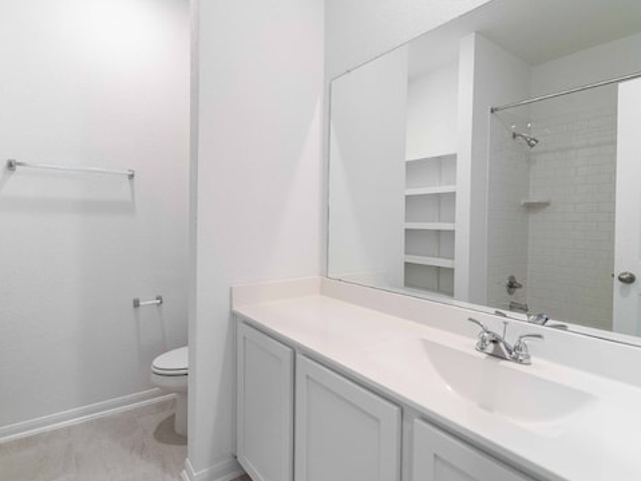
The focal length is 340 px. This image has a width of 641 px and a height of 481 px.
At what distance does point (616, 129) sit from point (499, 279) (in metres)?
0.52

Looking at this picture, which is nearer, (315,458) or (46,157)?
(315,458)

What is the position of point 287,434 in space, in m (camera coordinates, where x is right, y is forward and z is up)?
(-0.12, 1.15, -0.66)

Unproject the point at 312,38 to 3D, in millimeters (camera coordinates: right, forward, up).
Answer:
(-55, 1793, 1055)

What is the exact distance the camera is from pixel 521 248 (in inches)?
47.5

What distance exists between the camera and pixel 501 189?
1.24 meters

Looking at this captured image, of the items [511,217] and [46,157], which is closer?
[511,217]

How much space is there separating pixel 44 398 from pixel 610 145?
270 centimetres

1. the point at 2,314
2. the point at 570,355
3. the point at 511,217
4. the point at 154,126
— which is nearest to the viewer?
the point at 570,355

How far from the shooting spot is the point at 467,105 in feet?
4.30

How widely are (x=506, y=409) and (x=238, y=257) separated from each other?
1.11 meters

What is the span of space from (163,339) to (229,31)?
6.13ft

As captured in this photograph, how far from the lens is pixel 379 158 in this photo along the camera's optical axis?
1707 mm

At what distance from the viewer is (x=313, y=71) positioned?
1.81m

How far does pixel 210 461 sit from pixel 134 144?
72.2 inches

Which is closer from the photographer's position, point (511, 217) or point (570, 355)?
point (570, 355)

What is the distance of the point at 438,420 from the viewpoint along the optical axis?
73cm

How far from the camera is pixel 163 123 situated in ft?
7.04

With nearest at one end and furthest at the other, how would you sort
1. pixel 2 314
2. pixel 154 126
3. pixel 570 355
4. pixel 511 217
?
1. pixel 570 355
2. pixel 511 217
3. pixel 2 314
4. pixel 154 126

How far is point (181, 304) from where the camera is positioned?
2.26m

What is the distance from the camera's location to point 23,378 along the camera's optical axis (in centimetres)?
168

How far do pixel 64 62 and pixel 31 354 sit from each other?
1.66 metres

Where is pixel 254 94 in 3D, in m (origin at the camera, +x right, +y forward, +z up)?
(-0.32, 1.58, 0.69)
